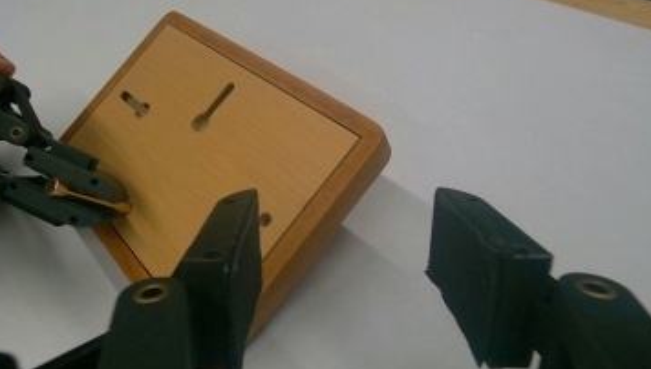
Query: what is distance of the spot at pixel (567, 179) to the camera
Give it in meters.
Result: 0.226 meters
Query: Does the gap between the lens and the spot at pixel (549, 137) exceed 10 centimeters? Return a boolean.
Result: True
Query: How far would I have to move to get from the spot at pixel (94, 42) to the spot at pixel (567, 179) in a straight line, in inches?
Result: 15.0 inches
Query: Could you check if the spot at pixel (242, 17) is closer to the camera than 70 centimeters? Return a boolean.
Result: True
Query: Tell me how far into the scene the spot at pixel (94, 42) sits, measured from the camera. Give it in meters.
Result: 0.346 meters
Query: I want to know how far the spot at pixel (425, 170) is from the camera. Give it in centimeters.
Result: 23.4 centimeters
